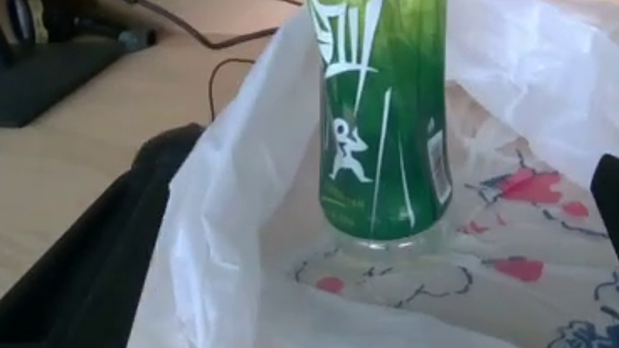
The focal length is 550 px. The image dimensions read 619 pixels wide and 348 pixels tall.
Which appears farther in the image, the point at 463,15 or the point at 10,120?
the point at 10,120

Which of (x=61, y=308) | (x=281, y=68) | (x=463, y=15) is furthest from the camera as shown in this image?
(x=463, y=15)

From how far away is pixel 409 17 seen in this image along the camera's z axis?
0.735 feet

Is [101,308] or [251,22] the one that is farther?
[251,22]

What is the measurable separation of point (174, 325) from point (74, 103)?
367mm

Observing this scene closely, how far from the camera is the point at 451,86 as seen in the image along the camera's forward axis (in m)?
0.372

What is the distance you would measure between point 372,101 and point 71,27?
53.6 centimetres

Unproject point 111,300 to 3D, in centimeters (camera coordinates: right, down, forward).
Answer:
(-3.2, 2.0, 9.0)

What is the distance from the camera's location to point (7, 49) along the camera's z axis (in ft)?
1.917

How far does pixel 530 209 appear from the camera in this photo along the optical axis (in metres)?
0.314

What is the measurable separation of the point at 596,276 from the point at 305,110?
178 mm

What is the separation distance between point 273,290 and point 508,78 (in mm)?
211

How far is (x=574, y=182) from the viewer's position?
324 mm

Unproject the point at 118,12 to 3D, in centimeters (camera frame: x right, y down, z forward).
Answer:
(-21.6, -18.2, 64.9)

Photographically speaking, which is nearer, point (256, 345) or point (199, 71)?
point (256, 345)

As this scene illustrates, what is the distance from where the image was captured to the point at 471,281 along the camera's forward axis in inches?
10.56

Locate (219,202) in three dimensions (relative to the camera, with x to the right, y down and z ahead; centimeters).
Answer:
(-3.9, 1.3, 24.3)

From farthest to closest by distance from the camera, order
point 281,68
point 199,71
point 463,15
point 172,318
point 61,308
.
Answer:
1. point 199,71
2. point 463,15
3. point 281,68
4. point 172,318
5. point 61,308

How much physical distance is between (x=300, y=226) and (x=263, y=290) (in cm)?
6.0

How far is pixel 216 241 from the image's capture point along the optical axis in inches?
9.08

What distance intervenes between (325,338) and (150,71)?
0.411 m

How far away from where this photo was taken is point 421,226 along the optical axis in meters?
0.276

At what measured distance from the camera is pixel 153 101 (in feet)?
1.655
